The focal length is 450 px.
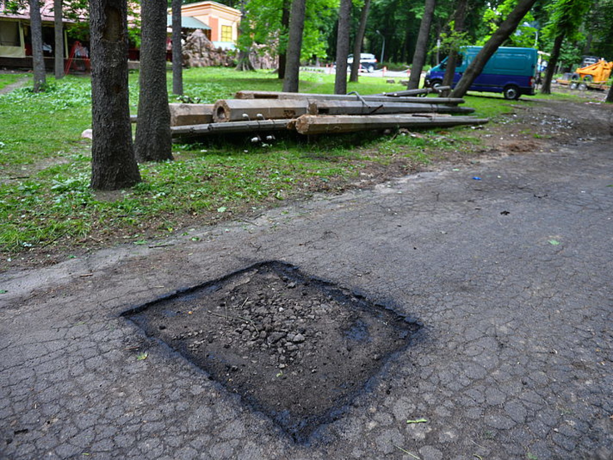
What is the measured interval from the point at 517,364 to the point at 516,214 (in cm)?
360

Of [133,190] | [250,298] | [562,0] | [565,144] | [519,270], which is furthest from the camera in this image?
[562,0]

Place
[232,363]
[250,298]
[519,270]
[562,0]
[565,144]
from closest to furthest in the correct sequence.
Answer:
[232,363] → [250,298] → [519,270] → [565,144] → [562,0]

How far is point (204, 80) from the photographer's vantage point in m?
24.0

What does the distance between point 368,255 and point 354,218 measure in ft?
4.01

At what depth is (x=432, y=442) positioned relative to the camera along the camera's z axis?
2.41 m

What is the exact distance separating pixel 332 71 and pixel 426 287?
44.4 m

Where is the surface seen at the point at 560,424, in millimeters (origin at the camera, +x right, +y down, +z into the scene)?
(1436, 1101, 2539)

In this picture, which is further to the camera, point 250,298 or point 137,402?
point 250,298

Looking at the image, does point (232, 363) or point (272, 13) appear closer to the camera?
point (232, 363)

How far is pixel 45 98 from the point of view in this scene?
54.6 ft

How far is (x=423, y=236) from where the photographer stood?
17.3 ft

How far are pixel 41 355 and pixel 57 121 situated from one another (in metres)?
11.4

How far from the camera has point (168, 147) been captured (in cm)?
782

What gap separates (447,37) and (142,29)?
1393 centimetres

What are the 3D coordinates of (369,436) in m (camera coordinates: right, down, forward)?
(0.34, 1.12, 2.44)

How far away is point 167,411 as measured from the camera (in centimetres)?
258

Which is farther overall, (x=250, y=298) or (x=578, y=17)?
(x=578, y=17)

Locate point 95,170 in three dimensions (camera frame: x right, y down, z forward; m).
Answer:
(-2.78, -0.79, 5.94)

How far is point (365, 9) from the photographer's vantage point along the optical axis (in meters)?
24.8

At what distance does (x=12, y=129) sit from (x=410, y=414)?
1195cm

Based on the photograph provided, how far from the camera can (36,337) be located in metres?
3.23

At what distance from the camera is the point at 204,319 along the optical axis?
349 centimetres
